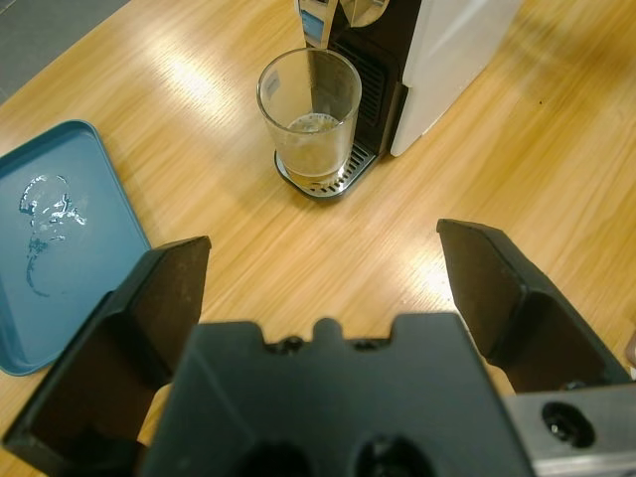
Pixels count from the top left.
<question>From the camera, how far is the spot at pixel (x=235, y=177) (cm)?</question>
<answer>Maybe 30.9 cm.</answer>
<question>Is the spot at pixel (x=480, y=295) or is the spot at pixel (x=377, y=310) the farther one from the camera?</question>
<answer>I'd go with the spot at pixel (x=377, y=310).</answer>
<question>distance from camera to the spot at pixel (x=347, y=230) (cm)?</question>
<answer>Around 29.1 cm.</answer>
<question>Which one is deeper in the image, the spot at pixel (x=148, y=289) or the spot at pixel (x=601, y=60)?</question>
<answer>The more distant is the spot at pixel (x=601, y=60).</answer>
